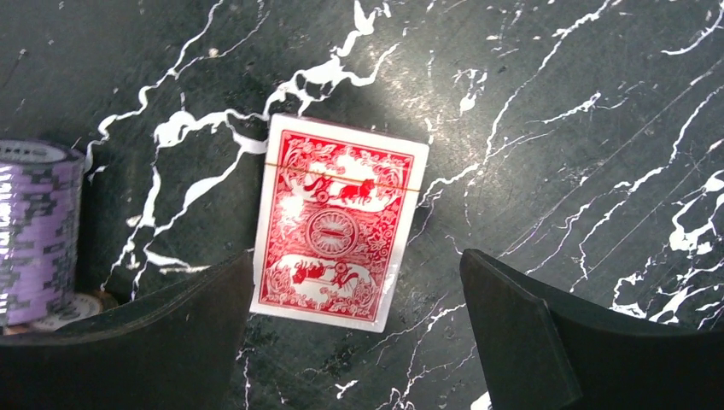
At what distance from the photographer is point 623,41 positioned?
15.9 cm

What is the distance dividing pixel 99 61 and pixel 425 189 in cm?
15.2

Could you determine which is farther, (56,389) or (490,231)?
(490,231)

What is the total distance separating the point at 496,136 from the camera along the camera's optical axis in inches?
6.67

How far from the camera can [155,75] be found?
0.157 m

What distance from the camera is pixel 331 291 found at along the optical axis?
0.168 metres

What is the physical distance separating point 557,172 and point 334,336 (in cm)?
13.9

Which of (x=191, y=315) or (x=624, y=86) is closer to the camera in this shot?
(x=191, y=315)

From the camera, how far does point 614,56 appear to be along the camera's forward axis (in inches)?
6.34

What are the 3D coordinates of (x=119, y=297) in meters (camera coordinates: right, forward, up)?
(-0.124, 0.187, -0.045)

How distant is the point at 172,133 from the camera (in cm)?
16.4

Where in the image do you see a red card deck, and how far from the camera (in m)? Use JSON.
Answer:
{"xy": [341, 222], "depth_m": 0.159}

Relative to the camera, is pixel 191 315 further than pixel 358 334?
No

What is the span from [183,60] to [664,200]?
0.234m

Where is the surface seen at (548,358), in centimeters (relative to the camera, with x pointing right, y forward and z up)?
(4.0, 8.0, -3.3)

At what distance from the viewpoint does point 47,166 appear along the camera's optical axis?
13.8 centimetres

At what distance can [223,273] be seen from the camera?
0.380 feet

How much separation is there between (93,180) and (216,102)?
0.069 m
